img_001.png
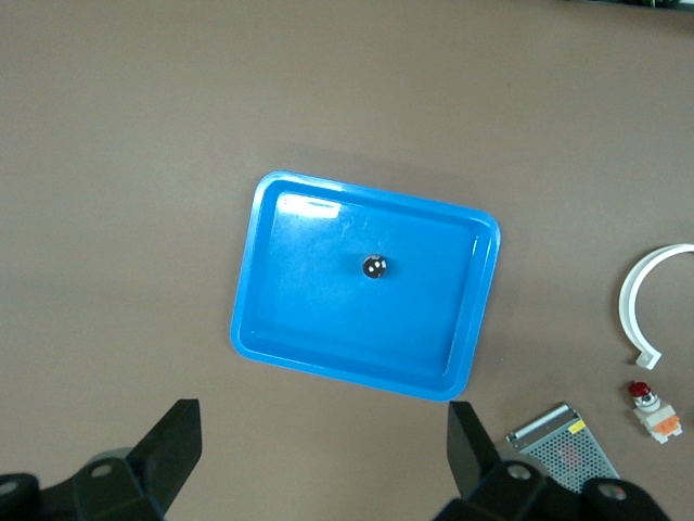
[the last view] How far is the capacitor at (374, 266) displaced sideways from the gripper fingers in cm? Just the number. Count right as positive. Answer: 4.1
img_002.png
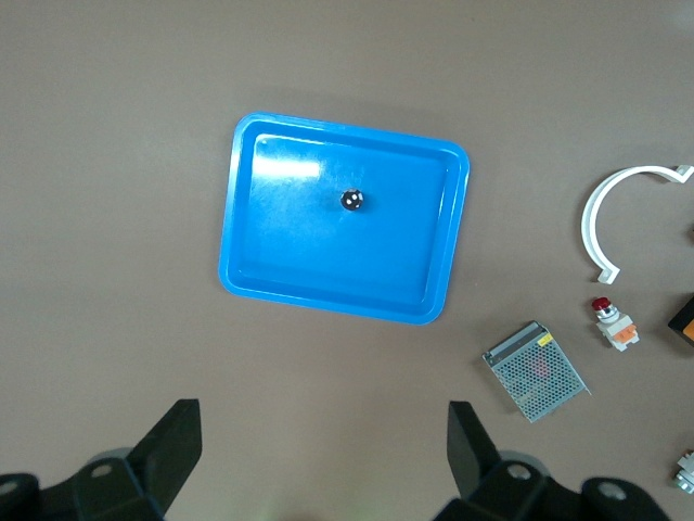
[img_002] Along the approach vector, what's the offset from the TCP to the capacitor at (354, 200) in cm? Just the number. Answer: 42.4
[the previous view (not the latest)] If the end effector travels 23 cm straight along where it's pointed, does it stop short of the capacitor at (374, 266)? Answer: yes
